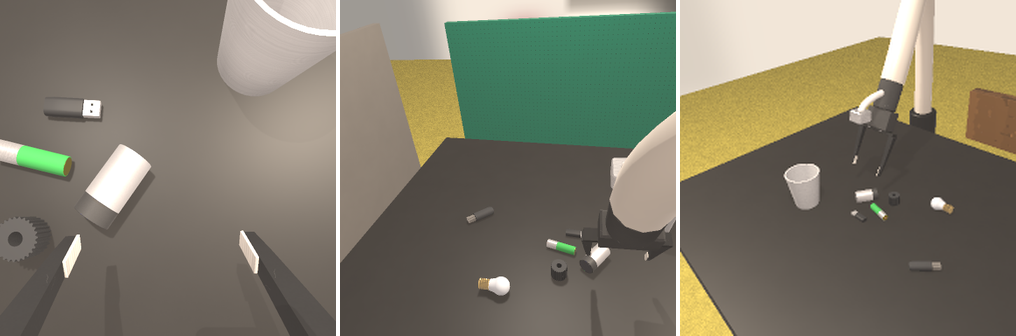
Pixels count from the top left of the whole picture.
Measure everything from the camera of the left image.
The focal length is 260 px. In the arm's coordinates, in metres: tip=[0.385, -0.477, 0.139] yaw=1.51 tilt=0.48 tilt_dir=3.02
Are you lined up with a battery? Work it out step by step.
Battery: at (113, 187)
Going straight down, the gripper lands at: (156, 231)
Offset right in the picture ≈ -0.027 m
Offset up in the picture ≈ 0.028 m
Picture right, in the arm's axes = (cos(yaw), sin(yaw)) = (cos(1.51), sin(1.51)) = (0.061, 0.998)
Picture up, in the arm's axes = (-sin(yaw), cos(yaw)) = (-0.998, 0.061)
Move = offset right × picture right + offset up × picture up = -0.027 × (0.061, 0.998) + 0.028 × (-0.998, 0.061) = (-0.030, -0.025) m
New position = tip + move = (0.385, -0.477) + (-0.030, -0.025) = (0.355, -0.502) m
Length of the move = √((-0.030)² + (-0.025)²) = 0.039 m
Lined up (within 0.02 m)? 0.039 ≥ 0.02, so no
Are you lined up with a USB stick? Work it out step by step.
USB stick: at (71, 107)
Going straight down, the gripper lands at: (156, 231)
Offset right in the picture ≈ -0.059 m
Offset up in the picture ≈ 0.087 m
Picture right, in the arm's axes = (cos(yaw), sin(yaw)) = (cos(1.51), sin(1.51)) = (0.061, 0.998)
Picture up, in the arm's axes = (-sin(yaw), cos(yaw)) = (-0.998, 0.061)
Move = offset right × picture right + offset up × picture up = -0.059 × (0.061, 0.998) + 0.087 × (-0.998, 0.061) = (-0.090, -0.054) m
New position = tip + move = (0.385, -0.477) + (-0.090, -0.054) = (0.295, -0.531) m
Length of the move = √((-0.090)² + (-0.054)²) = 0.105 m
Lined up (within 0.02 m)? 0.105 ≥ 0.02, so no
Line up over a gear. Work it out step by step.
Gear: at (12, 239)
Going straight down, the gripper lands at: (156, 231)
Offset right in the picture ≈ -0.089 m
Offset up in the picture ≈ -0.001 m
Picture right, in the arm's axes = (cos(yaw), sin(yaw)) = (cos(1.51), sin(1.51)) = (0.061, 0.998)
Picture up, in the arm's axes = (-sin(yaw), cos(yaw)) = (-0.998, 0.061)
Move = offset right × picture right + offset up × picture up = -0.089 × (0.061, 0.998) + (-0.001) × (-0.998, 0.061) = (-0.004, -0.089) m
New position = tip + move = (0.385, -0.477) + (-0.004, -0.089) = (0.381, -0.566) m
Length of the move = √((-0.004)² + (-0.089)²) = 0.089 m
Lined up before the move (within 0.02 m)? 0.089 ≥ 0.02, so no
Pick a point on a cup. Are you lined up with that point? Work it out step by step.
Cup: at (284, 44)
Going straight down, the gripper lands at: (156, 231)
Offset right in the picture ≈ 0.061 m
Offset up in the picture ≈ 0.093 m
Picture right, in the arm's axes = (cos(yaw), sin(yaw)) = (cos(1.51), sin(1.51)) = (0.061, 0.998)
Picture up, in the arm's axes = (-sin(yaw), cos(yaw)) = (-0.998, 0.061)
Move = offset right × picture right + offset up × picture up = 0.061 × (0.061, 0.998) + 0.093 × (-0.998, 0.061) = (-0.089, 0.067) m
New position = tip + move = (0.385, -0.477) + (-0.089, 0.067) = (0.296, -0.410) m
Length of the move = √((-0.089)² + 0.067²) = 0.111 m
Lined up (within 0.02 m)? 0.111 ≥ 0.02, so no
